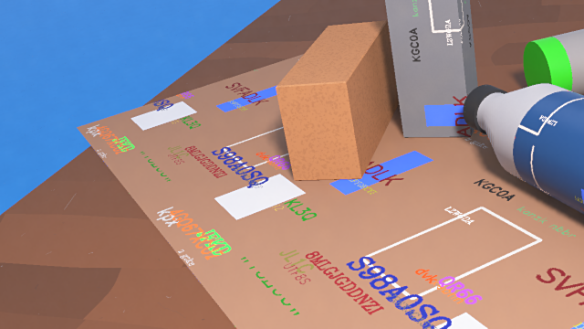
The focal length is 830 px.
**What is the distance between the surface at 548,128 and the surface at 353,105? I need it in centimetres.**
~13.1 centimetres.

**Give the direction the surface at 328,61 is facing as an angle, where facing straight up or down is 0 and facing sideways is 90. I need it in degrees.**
~0 deg.

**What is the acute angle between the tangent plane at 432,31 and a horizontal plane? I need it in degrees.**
~90 deg.

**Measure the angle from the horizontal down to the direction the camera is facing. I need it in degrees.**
~24 deg.

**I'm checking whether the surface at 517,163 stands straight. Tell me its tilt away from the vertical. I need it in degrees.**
~7 deg.

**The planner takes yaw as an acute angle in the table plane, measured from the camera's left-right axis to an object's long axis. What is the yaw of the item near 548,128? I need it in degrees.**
~68 deg.

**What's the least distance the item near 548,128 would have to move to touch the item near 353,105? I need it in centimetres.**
~6.4 centimetres.

